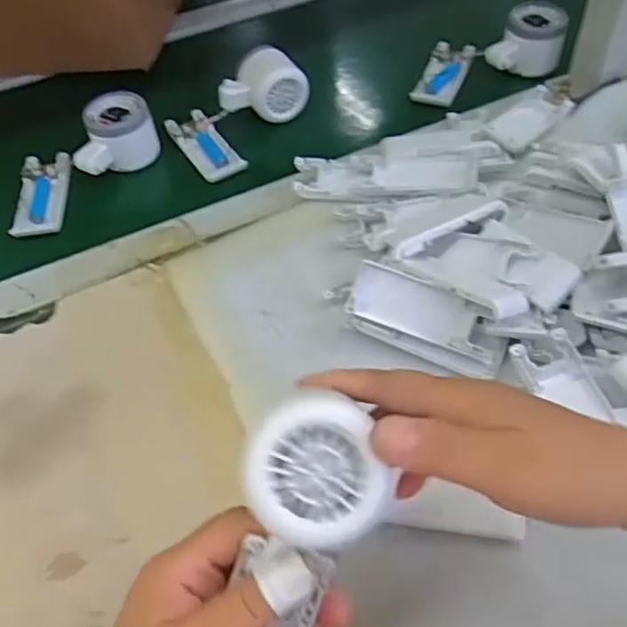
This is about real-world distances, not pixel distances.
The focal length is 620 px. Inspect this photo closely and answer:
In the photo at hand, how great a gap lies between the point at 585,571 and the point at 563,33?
1.719ft

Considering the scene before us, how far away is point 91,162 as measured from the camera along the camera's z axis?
1.879ft

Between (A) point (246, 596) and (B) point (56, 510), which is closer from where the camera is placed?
(A) point (246, 596)

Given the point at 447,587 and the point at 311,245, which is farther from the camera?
the point at 311,245

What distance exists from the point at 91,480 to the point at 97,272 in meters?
0.187

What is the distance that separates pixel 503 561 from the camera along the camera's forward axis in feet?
1.164

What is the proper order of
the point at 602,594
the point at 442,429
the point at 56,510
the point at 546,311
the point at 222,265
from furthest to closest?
1. the point at 222,265
2. the point at 546,311
3. the point at 56,510
4. the point at 602,594
5. the point at 442,429

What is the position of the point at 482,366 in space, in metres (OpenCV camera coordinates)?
(0.116, 0.036, 0.424)

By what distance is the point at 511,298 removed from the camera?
42.5 centimetres

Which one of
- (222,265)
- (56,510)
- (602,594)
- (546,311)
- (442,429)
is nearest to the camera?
(442,429)

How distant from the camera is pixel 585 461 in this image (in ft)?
0.758

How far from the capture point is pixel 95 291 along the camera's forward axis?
0.498 meters

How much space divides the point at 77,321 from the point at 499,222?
0.337 metres

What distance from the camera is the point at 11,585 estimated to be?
362 mm

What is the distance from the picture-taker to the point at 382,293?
434mm

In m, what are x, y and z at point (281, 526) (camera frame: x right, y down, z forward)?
(-0.012, 0.081, 0.234)

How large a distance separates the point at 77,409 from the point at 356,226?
0.838 feet

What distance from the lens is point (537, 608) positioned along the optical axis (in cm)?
34.3

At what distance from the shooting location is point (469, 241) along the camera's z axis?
0.476 meters

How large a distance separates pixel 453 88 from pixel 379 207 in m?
0.220

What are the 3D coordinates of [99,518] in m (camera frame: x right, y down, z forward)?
(-0.133, 0.128, 0.386)

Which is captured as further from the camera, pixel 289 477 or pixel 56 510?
pixel 56 510

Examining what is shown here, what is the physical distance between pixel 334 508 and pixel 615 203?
31.8 cm
